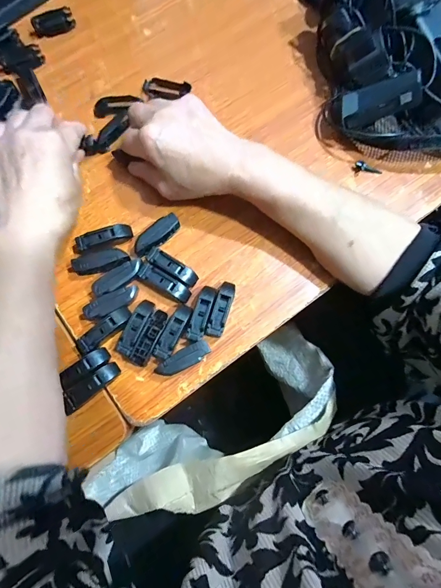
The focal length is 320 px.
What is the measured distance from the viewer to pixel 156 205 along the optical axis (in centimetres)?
35.1

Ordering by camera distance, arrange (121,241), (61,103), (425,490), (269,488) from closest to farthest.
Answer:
(425,490)
(269,488)
(121,241)
(61,103)

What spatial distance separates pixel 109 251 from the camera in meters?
0.32

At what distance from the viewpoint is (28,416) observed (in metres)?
0.23

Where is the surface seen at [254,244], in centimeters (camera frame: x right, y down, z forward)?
(3.6, -5.2, 34.2)

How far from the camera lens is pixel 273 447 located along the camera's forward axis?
1.065ft

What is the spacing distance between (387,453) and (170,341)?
0.650 feet

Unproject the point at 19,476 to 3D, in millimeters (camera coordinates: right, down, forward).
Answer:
(-130, 118, 209)

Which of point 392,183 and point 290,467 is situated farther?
point 392,183

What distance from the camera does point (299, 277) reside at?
0.33 meters

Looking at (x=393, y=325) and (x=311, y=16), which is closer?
(x=393, y=325)

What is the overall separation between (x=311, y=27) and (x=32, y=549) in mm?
558

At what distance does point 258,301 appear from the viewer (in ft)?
1.08

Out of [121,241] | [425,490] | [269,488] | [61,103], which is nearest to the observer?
[425,490]

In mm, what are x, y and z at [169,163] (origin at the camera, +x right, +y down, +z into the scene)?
(-46, -118, 293)

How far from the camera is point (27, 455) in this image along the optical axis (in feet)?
0.72

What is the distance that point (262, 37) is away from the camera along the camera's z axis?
402 mm

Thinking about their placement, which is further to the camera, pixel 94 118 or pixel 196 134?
pixel 94 118

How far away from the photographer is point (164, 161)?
0.29 m

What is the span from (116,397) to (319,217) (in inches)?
9.94

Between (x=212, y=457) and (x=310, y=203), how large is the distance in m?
0.38

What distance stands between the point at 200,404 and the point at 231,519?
1.126ft

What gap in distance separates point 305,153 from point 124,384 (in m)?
0.32
